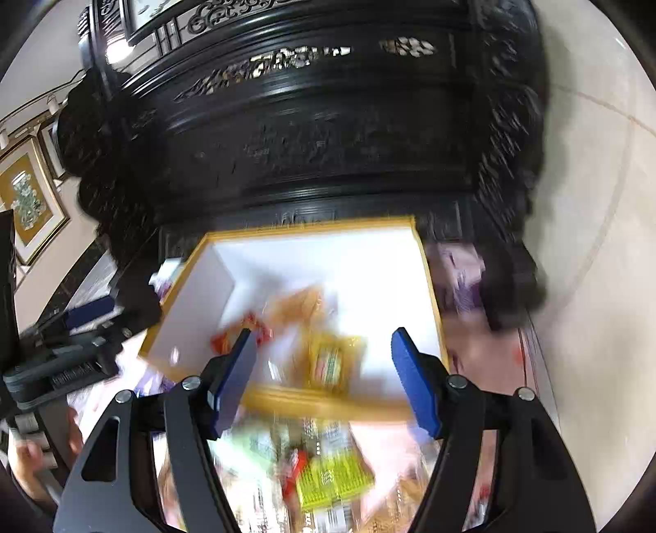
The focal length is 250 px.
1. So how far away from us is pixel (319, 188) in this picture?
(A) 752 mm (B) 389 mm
(B)
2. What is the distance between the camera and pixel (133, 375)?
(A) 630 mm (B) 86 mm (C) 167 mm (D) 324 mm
(D)
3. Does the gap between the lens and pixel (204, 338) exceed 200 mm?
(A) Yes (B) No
(A)
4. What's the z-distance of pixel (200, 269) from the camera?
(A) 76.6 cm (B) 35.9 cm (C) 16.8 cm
(B)
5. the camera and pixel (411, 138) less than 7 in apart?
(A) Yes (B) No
(B)
